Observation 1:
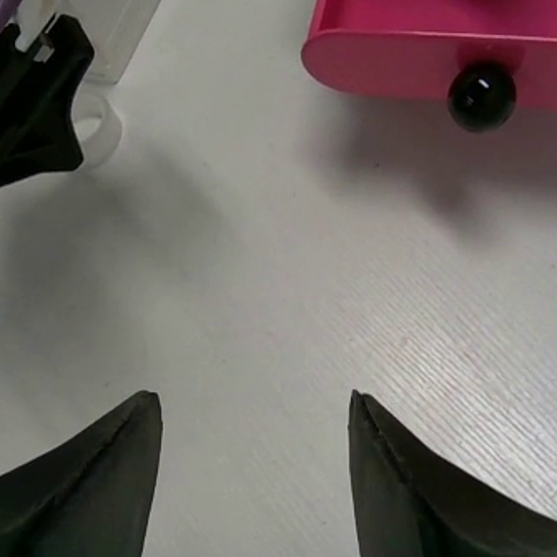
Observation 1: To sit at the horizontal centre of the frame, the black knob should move left.
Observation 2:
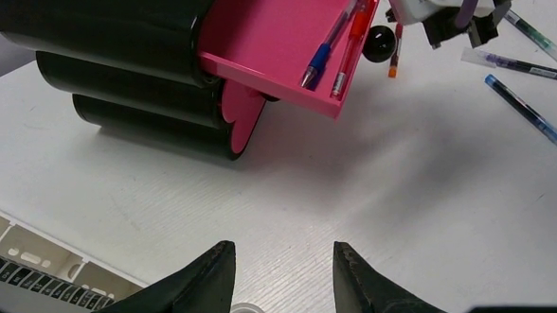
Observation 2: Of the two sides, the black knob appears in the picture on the right.
